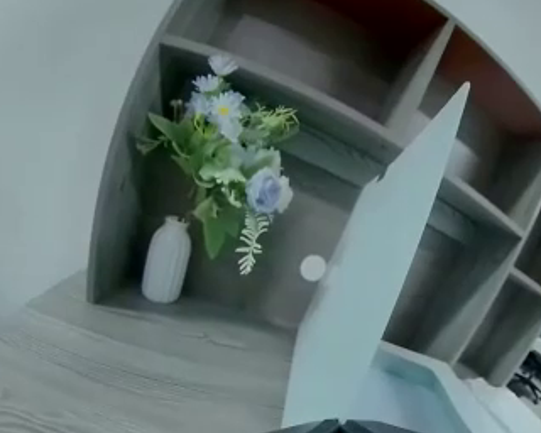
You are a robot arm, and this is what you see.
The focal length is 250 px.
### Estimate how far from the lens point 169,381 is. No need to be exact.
About 0.23 meters.

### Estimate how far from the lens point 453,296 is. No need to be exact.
About 0.42 meters.

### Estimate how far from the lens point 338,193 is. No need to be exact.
About 0.44 meters.

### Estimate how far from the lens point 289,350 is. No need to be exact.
About 0.35 meters.

